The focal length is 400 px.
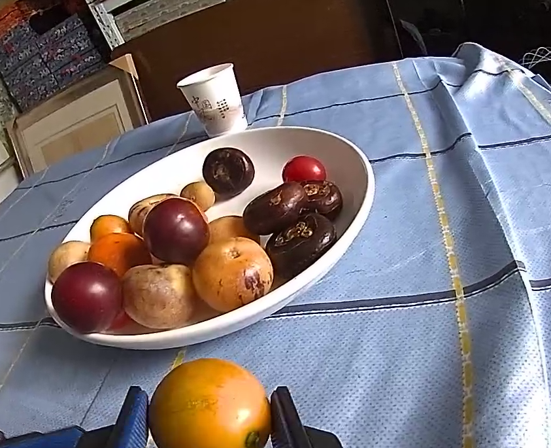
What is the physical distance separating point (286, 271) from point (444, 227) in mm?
111

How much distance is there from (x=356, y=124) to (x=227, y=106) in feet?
0.517

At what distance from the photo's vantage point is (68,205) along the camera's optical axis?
0.496 m

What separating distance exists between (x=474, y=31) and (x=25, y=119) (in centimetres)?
165.8

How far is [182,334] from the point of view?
7.22 inches

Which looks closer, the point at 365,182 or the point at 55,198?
the point at 365,182

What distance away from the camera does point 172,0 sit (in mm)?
1195

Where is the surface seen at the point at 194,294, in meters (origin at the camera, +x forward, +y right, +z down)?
(0.220, -0.045, 0.039)

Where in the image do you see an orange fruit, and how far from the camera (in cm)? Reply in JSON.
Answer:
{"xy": [209, 416], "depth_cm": 10.0}

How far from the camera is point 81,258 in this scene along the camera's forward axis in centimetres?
26.9

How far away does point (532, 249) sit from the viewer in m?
0.210

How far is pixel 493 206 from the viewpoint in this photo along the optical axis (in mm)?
231

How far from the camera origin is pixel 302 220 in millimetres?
235

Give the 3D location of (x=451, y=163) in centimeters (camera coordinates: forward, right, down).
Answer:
(30.5, 14.3, -5.4)

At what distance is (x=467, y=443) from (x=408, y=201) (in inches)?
7.27

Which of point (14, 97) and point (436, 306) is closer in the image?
point (436, 306)

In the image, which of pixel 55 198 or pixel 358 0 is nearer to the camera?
pixel 55 198

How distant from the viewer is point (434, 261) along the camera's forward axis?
0.227m
